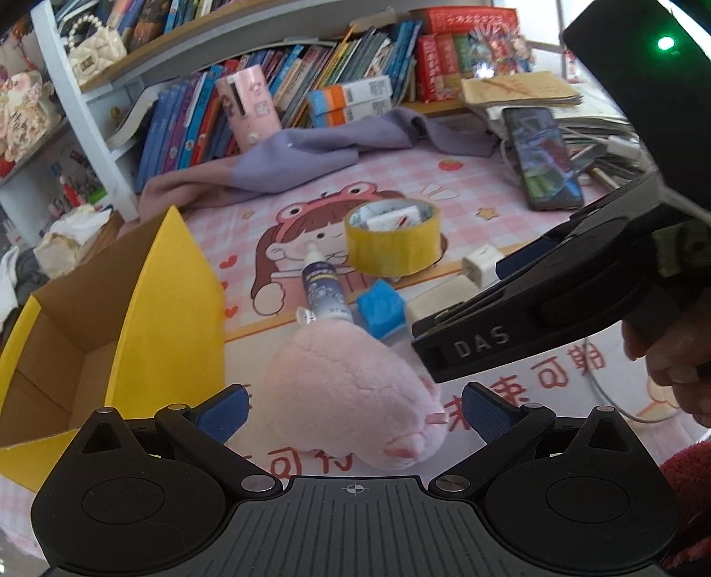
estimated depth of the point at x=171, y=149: 54.0 cm
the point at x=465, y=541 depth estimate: 4.3 cm
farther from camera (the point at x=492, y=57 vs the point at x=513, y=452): the point at x=492, y=57
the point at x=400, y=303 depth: 25.4 cm
